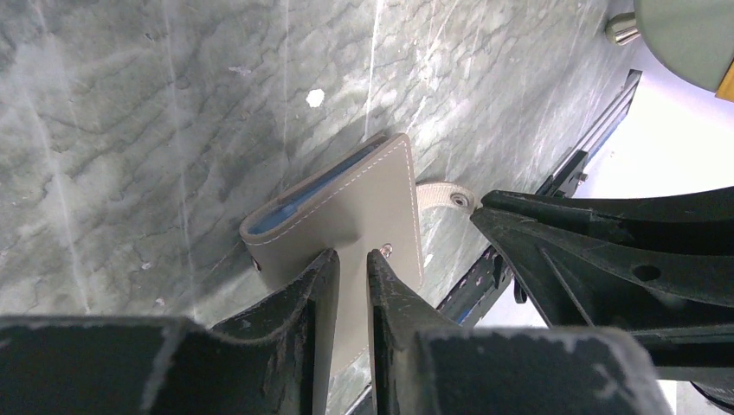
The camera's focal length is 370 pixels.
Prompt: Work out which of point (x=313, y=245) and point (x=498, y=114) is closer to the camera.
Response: The nearer one is point (x=313, y=245).

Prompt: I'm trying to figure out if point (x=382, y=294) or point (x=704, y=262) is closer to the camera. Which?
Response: Point (x=382, y=294) is closer.

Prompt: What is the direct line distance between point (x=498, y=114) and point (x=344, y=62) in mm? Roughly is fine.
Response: roughly 146 mm

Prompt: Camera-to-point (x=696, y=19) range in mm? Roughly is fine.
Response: That's 268 mm.

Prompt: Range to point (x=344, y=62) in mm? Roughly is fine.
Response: 133 mm, roughly.

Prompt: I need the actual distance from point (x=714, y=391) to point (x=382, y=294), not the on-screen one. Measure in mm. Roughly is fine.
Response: ~177 mm

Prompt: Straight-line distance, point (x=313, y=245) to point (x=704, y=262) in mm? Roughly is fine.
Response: My estimate is 147 mm.

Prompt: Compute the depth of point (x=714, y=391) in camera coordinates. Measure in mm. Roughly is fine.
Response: I'd estimate 166 mm.

